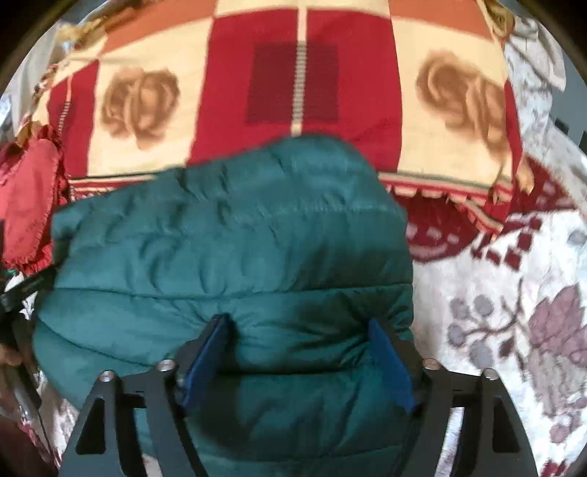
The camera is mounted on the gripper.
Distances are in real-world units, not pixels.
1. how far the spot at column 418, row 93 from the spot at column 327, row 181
The vector from the spot at column 418, row 93 to the spot at column 327, row 181 has a length of 240mm.
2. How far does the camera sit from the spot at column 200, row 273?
The distance from the camera to the spot at column 200, row 273 is 114mm.
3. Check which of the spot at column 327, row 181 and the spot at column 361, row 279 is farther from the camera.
For the spot at column 327, row 181 versus the spot at column 361, row 279, the deeper object is the spot at column 327, row 181.
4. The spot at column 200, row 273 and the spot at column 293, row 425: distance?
From the spot at column 200, row 273 to the spot at column 293, row 425 it is 90mm.
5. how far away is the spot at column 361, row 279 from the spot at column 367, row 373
The distance of the spot at column 367, row 373 from the spot at column 361, row 279 is about 49mm.
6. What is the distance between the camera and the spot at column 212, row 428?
The camera sees the spot at column 212, row 428 at a depth of 79mm.
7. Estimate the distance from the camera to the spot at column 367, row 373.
Seen from the camera, the spot at column 367, row 373 lies at a depth of 100mm.
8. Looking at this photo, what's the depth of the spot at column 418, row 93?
Relative to the camera, the spot at column 418, row 93 sits at a depth of 210mm.
